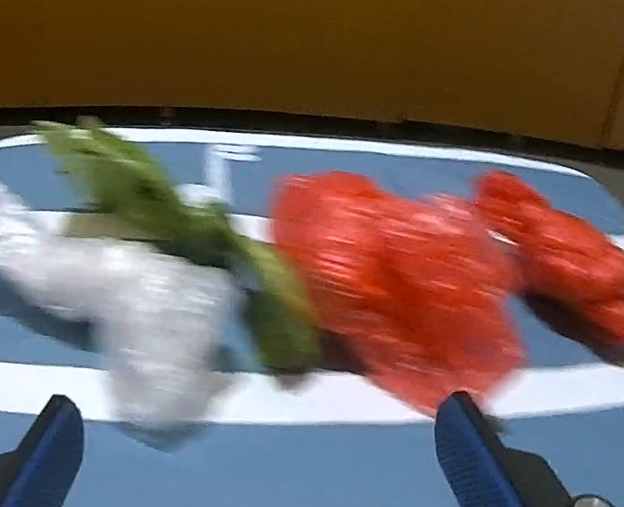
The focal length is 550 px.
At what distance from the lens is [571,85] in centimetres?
167.9

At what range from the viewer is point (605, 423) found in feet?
0.765

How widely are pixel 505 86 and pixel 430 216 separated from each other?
1.635 metres

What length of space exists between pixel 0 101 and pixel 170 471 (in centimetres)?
172.1

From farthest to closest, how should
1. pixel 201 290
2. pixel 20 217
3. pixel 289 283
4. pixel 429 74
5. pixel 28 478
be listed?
pixel 429 74, pixel 20 217, pixel 289 283, pixel 201 290, pixel 28 478

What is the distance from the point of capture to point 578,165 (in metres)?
1.824

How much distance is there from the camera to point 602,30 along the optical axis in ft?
5.120

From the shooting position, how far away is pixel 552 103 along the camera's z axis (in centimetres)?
171.6

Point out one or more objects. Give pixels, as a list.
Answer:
- clear bag [132, 306]

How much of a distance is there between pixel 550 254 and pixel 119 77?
1.534m

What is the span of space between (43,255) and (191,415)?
0.110 metres

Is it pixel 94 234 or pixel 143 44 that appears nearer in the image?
pixel 94 234

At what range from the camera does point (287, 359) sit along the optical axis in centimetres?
24.7

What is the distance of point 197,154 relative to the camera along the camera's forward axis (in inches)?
16.07

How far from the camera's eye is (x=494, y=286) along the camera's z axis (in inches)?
8.76

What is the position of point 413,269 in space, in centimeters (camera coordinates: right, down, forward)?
(4.3, 0.7, 23.1)

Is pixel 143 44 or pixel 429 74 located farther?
pixel 429 74

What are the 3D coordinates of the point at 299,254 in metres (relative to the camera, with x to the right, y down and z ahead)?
(-0.006, 0.000, 0.245)
